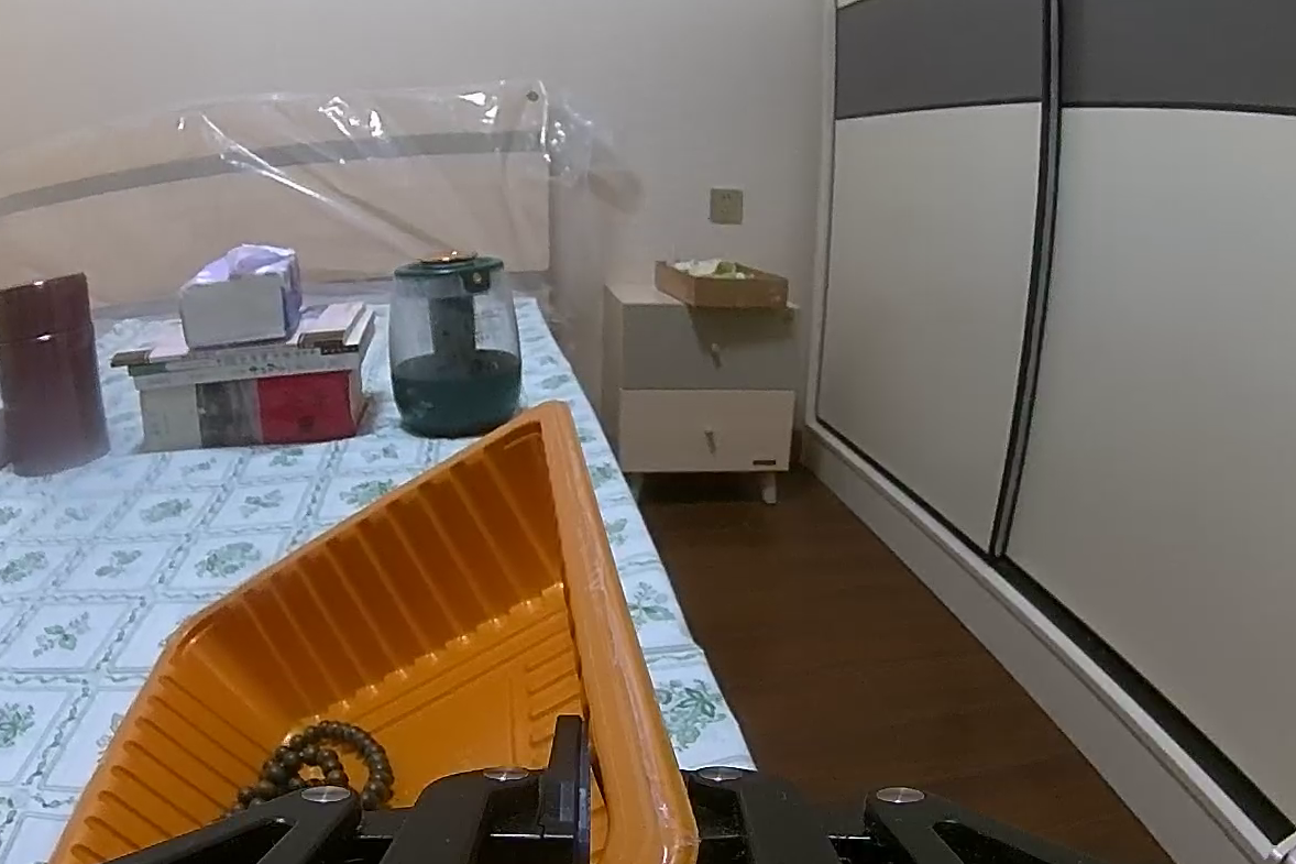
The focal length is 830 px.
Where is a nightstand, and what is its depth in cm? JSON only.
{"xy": [696, 385], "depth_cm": 175.6}
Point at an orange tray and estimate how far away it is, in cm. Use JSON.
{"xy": [458, 614], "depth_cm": 34.2}
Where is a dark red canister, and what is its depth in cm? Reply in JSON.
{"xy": [43, 331], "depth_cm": 63.8}
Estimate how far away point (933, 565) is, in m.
1.50
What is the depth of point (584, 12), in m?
1.69
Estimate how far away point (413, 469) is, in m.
0.66
